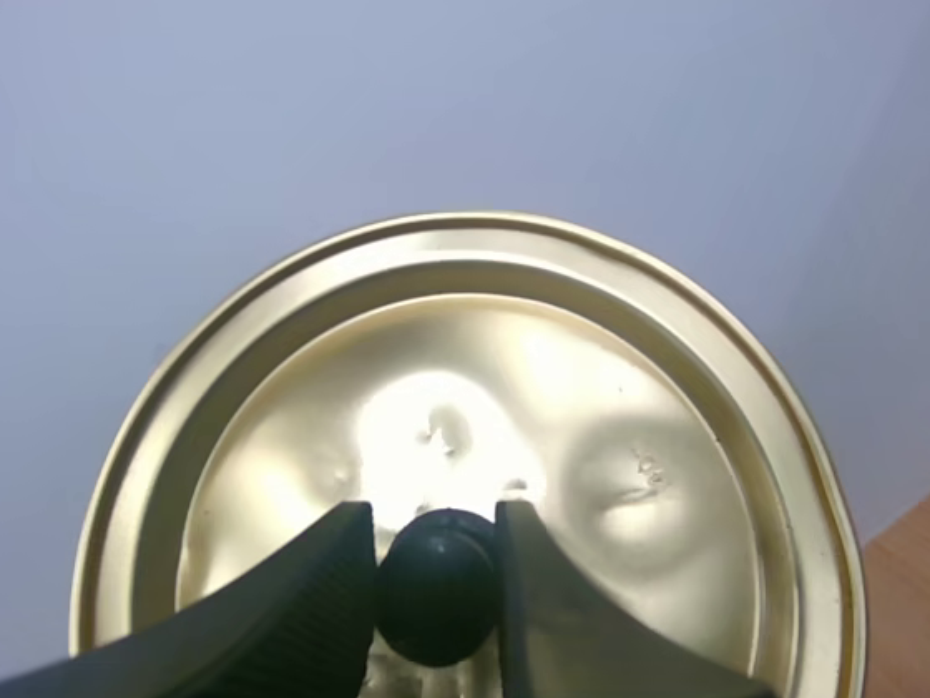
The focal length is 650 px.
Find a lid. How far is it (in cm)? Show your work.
Location: (465, 361)
Endpoints: (134, 408), (845, 514)
Size in pixels = √((845 - 134)² + (514 - 408)²) = 719 px
Actual size ≈ 15.6 cm
Distance from the camera = focal length · actual size / size in pixels = 650 · 15.6 / 719 = 14.1 cm
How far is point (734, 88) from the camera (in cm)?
32.5
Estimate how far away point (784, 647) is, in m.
0.134
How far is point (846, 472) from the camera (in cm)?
48.1
